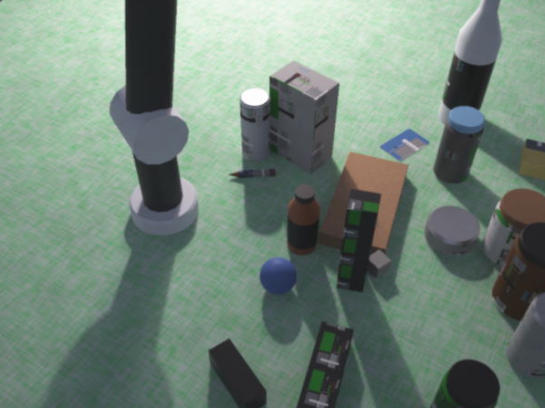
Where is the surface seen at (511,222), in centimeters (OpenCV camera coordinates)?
(35.5, 2.7, 90.2)

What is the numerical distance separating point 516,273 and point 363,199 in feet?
0.789

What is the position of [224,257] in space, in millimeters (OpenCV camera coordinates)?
(-78, 87, 981)

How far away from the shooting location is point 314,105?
3.270ft

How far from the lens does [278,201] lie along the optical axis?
1.066 m

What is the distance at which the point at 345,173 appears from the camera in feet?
3.515

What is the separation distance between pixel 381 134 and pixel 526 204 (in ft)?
1.147

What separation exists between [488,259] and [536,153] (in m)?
0.258

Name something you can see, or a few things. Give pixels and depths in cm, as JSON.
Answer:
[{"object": "ball", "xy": [277, 276], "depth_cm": 89.4}, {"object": "card", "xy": [404, 144], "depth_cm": 116.7}]

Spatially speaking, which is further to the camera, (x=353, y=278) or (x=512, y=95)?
(x=512, y=95)

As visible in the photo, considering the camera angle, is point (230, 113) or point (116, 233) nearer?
point (116, 233)

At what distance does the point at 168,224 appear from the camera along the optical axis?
3.252ft

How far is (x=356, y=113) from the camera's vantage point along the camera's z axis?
4.042 ft

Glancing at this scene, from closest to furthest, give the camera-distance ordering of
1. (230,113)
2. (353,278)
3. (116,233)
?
(353,278) < (116,233) < (230,113)

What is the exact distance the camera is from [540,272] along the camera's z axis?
0.813 m

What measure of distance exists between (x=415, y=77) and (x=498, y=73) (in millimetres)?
185

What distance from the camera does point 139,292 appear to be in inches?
36.82

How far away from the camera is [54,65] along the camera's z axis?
1.343 meters
